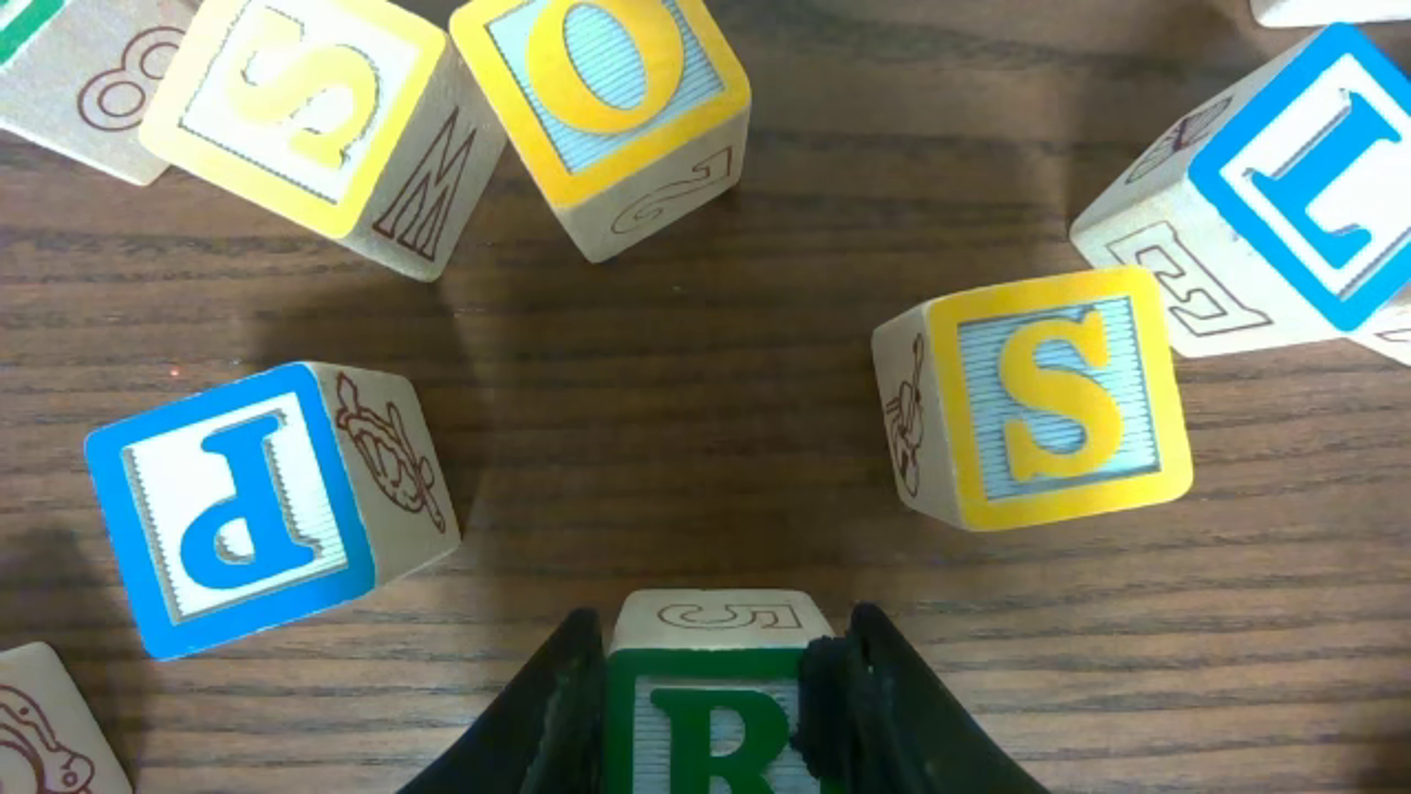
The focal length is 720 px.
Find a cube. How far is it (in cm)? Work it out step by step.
Location: (708, 642)
Opposite edges: (609, 692), (799, 692)
Span in pixels = 799 - 609 = 190 px
Real span ~ 2.1 cm
Distance from the camera = focal length * real span / span in pixels = 720 * 2.1 / 190 = 8.0 cm
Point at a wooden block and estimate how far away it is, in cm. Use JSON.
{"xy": [320, 111], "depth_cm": 8.8}
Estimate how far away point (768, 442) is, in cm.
11.7
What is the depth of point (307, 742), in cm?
11.4
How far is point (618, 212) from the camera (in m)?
0.098
